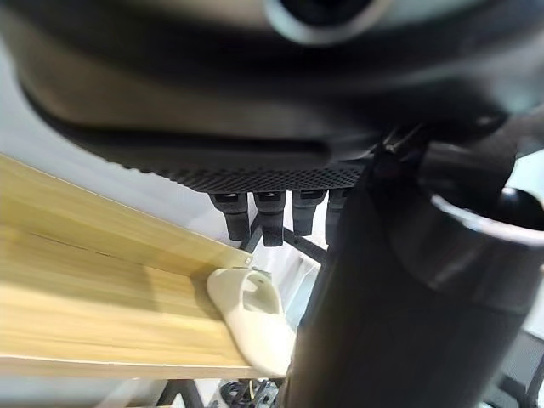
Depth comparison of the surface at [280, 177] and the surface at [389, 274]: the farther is the surface at [280, 177].
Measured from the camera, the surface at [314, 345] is 73mm away.
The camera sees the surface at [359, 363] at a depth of 63mm.
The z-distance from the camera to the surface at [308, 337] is 76mm.
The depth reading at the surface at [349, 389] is 65mm.
